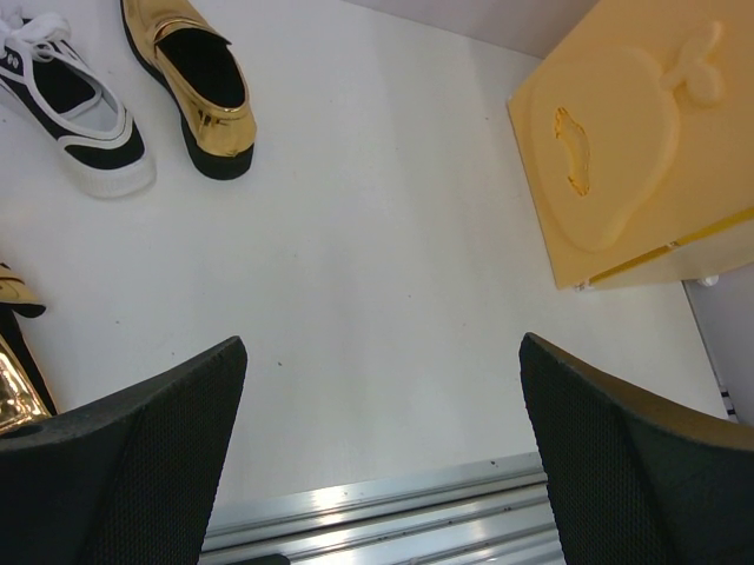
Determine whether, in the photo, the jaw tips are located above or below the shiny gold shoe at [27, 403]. above
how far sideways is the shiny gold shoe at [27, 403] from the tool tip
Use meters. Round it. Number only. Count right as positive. -0.27
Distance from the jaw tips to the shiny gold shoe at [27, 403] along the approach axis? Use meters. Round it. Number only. 0.07
